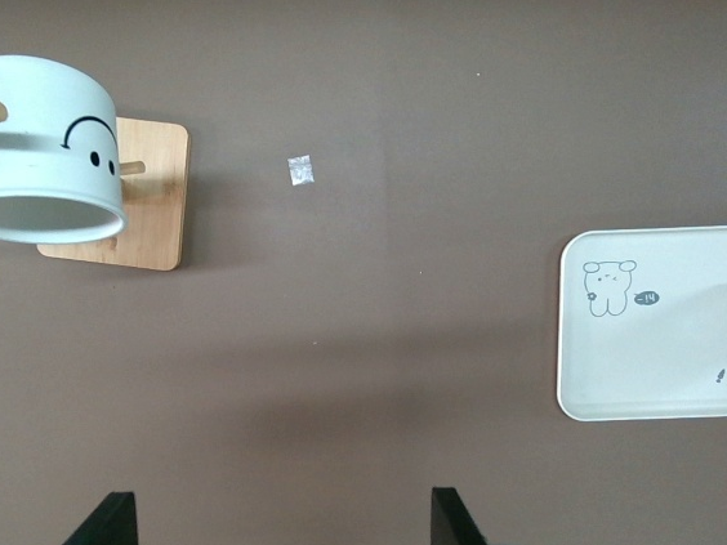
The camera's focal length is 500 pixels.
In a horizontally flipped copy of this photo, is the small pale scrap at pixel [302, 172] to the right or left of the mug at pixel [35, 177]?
Left

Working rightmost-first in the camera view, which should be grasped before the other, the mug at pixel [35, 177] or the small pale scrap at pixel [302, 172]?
The small pale scrap

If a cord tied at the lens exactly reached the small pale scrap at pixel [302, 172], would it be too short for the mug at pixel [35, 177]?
No

